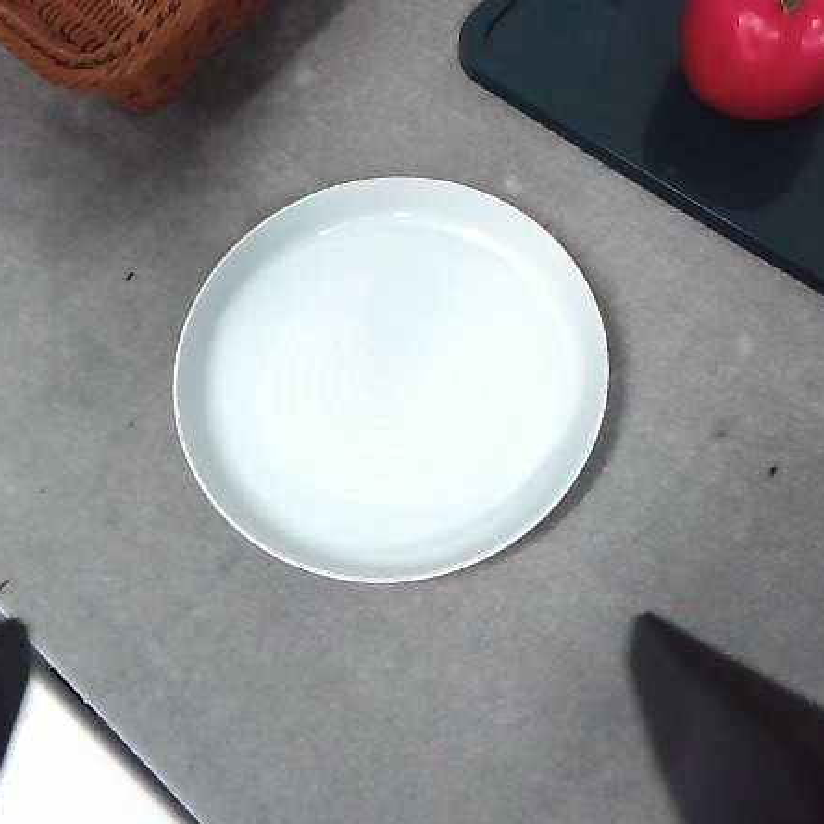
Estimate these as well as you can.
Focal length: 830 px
- How far should you strafe to line up with the plate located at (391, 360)?
a: left by 3 centimeters
b: right by 3 centimeters
- b
- How far should you strafe to line up with the basket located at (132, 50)?
a: right by 9 centimeters
b: left by 9 centimeters
- b
- How far should you strafe to line up with the tomato?
a: left by 17 centimeters
b: right by 17 centimeters
- b
- Where is the basket vertically relative to where my hand is pointing, in the wrist camera image?
a: down by 10 centimeters
b: up by 10 centimeters
- b
